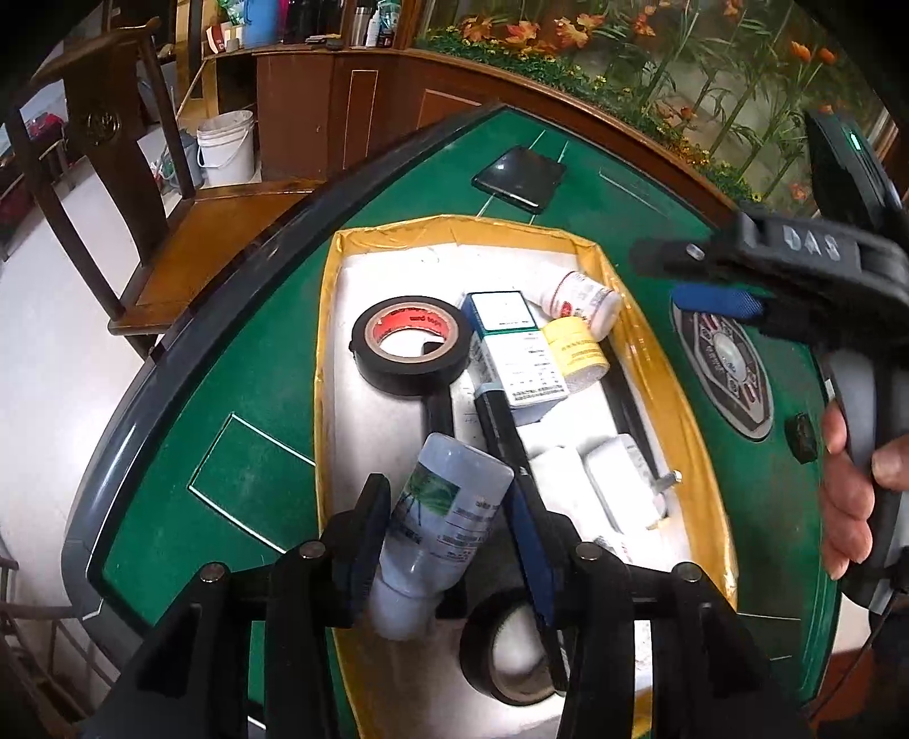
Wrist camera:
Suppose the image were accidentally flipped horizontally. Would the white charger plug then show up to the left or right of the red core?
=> left
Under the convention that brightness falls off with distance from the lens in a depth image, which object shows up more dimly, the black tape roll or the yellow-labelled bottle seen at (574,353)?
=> the yellow-labelled bottle
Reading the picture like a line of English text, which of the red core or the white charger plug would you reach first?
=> the red core
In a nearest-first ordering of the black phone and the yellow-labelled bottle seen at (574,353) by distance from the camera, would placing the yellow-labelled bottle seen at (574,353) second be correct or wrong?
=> wrong
